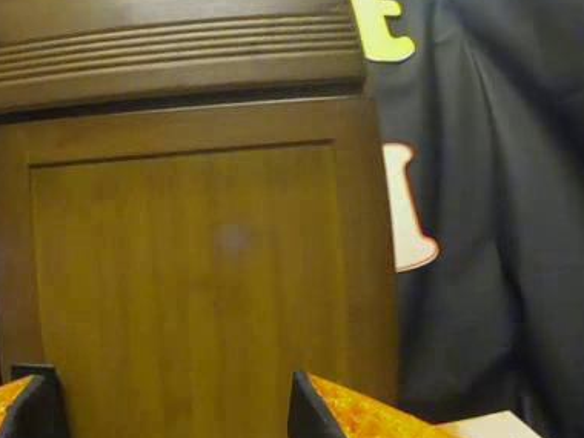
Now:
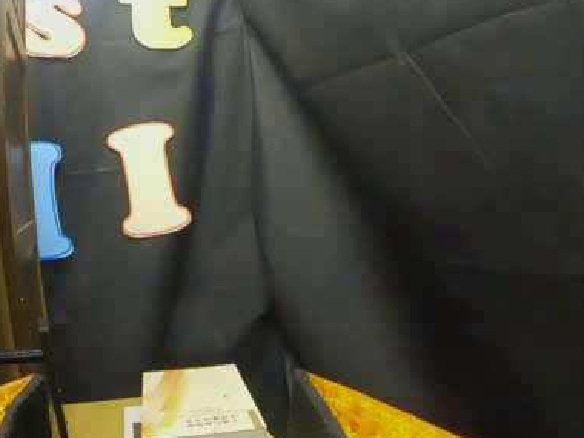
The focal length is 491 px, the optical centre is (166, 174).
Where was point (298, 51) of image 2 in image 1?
[547, 57]
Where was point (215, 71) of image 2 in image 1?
[442, 85]
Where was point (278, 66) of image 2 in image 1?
[518, 76]
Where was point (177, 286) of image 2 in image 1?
[417, 326]
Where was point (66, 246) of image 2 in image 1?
hidden
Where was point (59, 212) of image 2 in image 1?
hidden
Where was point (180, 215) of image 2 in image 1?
[428, 247]
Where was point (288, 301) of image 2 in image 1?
[539, 336]
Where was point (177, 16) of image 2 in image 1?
[394, 25]
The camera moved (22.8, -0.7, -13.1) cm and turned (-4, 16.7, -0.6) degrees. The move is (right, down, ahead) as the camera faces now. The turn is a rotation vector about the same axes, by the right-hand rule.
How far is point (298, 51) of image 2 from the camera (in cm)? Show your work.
Match in image 1: (547, 57)
Lens distortion: too large to triangulate
Depth by eye ~ 107.8 cm
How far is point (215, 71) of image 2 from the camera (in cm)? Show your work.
Match in image 1: (442, 85)
Lens distortion: too large to triangulate
Depth by eye ~ 138.0 cm
